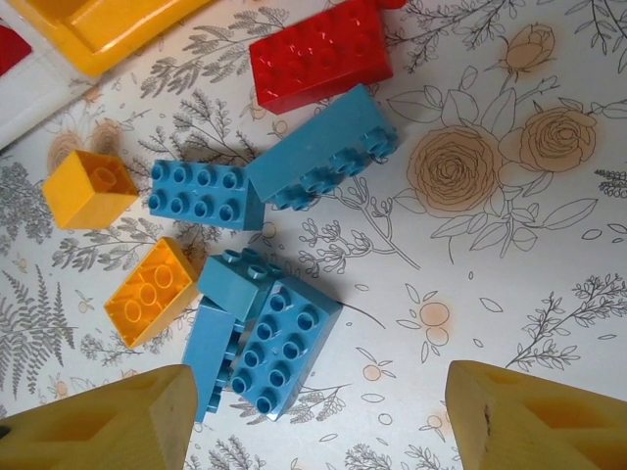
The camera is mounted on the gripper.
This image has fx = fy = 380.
Along the horizontal axis, is the orange lego seen at column 160, row 288 left of the end effector?
Yep.

Judging by the camera view, is the blue brick seen at column 297, row 318 farther away than 50 millimeters from the gripper's fingertips, straight-line?
Yep.

To bring the blue lego seen at column 336, row 144 to the orange lego seen at column 160, row 288, is the motion to the right or to the left in the image?
Left.

When the blue brick seen at column 297, row 318 is moved to the blue lego seen at column 336, row 144, is the motion up or down in the image?
Up.

If someone slid the blue lego seen at column 336, row 144 over to the orange lego seen at column 160, row 288, would it travel up or down in the frame?
Down.

